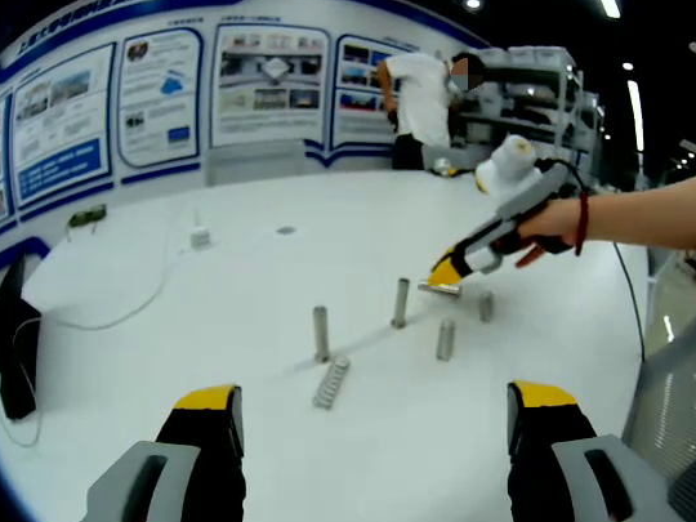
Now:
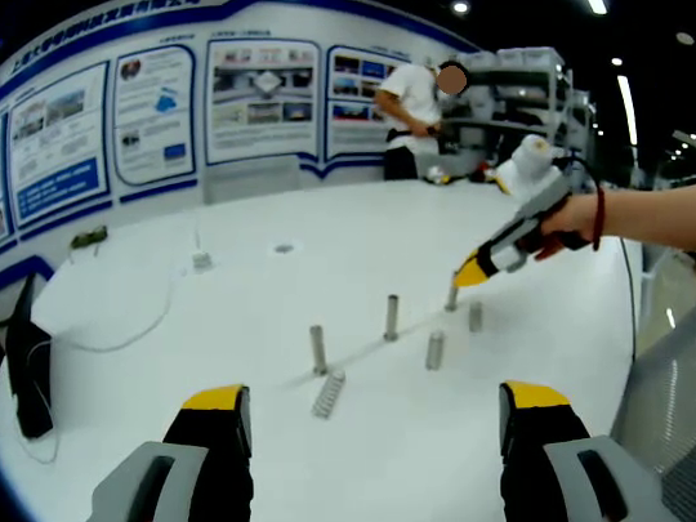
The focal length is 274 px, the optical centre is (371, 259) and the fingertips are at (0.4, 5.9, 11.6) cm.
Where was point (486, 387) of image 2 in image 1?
[493, 381]
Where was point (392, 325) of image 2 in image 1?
[401, 311]
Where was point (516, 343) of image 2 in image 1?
[527, 337]
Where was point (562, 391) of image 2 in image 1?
[569, 390]
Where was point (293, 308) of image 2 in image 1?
[292, 290]
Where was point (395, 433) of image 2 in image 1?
[402, 428]
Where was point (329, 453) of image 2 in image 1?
[330, 447]
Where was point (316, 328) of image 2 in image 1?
[320, 309]
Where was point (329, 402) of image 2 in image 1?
[331, 392]
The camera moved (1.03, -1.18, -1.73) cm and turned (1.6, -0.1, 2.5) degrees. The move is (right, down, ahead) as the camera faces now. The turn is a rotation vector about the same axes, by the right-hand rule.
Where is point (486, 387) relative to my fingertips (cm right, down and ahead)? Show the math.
Match in image 1: (493, 381)
Lens distortion: too large to triangulate
Depth by eye ≈ 24.2 cm
Right of the camera ≈ 11.8 cm
Down from the camera ≈ 13.2 cm
Offset = (right, down, depth) - fingertips = (11.8, 13.2, 24.2) - (0.4, 5.9, 11.6) = (11.4, 7.3, 12.6) cm
Would the fingertips close on that exact spot? no
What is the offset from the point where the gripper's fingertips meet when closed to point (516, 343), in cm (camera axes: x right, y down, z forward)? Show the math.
Match in image 1: (527, 337)
Lens distortion: too large to triangulate
Depth by eye ≈ 29.9 cm
Right of the camera ≈ 18.2 cm
Down from the camera ≈ 10.6 cm
Offset = (right, down, depth) - fingertips = (18.2, 10.6, 29.9) - (0.4, 5.9, 11.6) = (17.8, 4.7, 18.3) cm
Would the fingertips close on that exact spot? no
